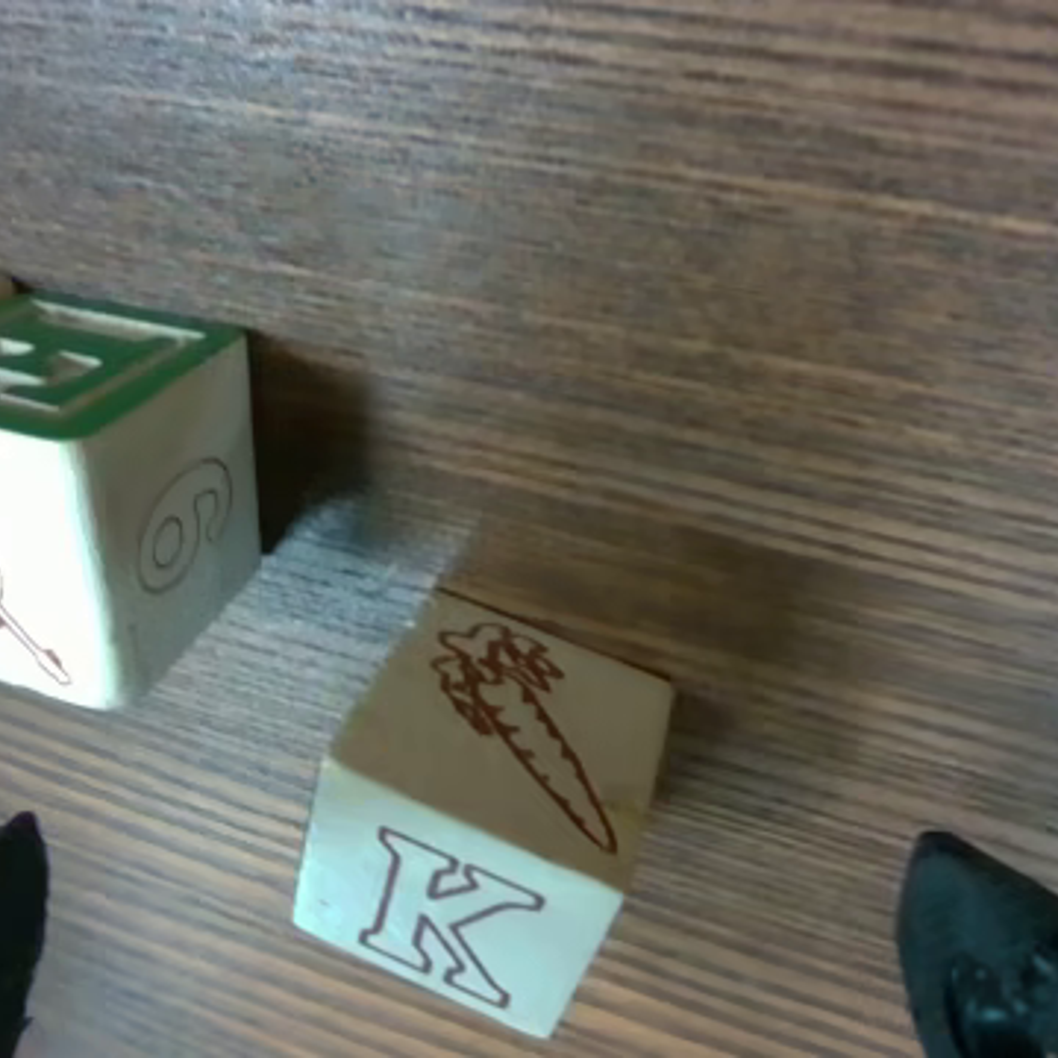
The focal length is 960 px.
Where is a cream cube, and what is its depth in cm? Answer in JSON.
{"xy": [492, 765], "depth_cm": 9.1}
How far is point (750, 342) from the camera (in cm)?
8.5
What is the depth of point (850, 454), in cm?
8.7
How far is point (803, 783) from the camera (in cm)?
10.8
